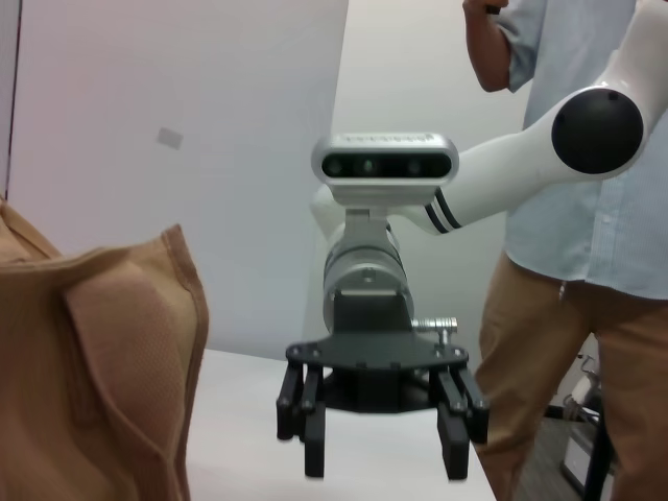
- At what distance from the camera does the spot at pixel x=170, y=196 appear? Measure in cm.
= 82.4
- I need the actual distance from the spot at pixel x=170, y=196 to the spot at pixel x=503, y=287, not the on-screen one. Measure in cm.
= 58.0
- What's the camera depth reading for the spot at pixel x=532, y=420? Measure in cm.
= 109.3
- Estimate the camera's range to the spot at pixel x=665, y=475. Measure in cm.
= 93.3
- The spot at pixel x=503, y=287 is how far from the camera? Measure in cm.
= 108.4
